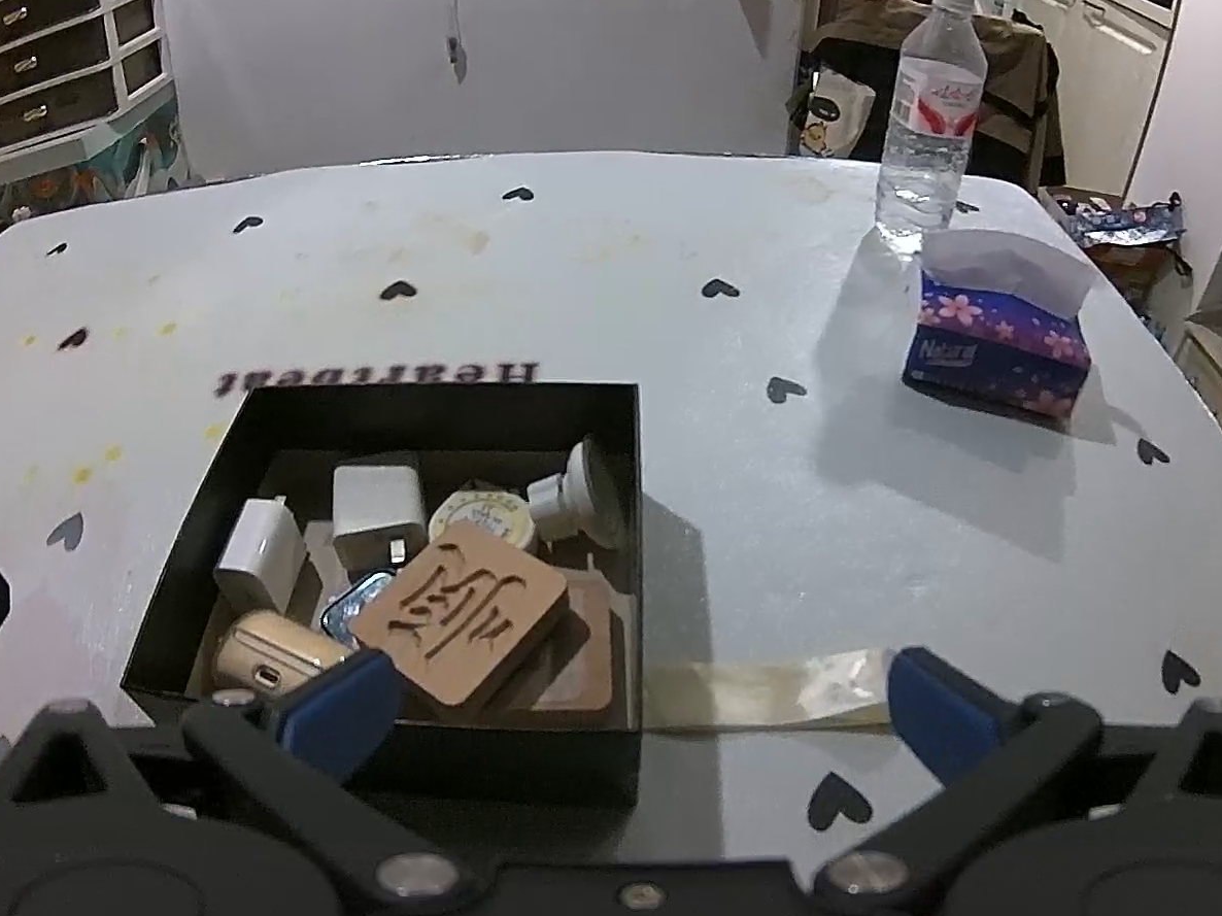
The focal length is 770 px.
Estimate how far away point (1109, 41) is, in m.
1.658
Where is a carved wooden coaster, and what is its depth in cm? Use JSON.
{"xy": [464, 617], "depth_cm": 29.9}
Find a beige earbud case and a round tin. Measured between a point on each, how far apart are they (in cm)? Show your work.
Beige earbud case: at (273, 658), depth ≈ 27.3 cm
Round tin: at (484, 519), depth ≈ 36.0 cm
Difference in the image plane ≈ 8.8 cm
Depth difference = 36.0 − 27.3 = 8.7 cm
Total distance = √(difference in the image plane² + depth difference²) = √(8.8² + 8.7²) = 12.4 cm
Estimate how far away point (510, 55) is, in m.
1.162
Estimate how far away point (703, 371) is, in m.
0.476
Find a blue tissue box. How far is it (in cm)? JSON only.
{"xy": [999, 344], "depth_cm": 43.1}
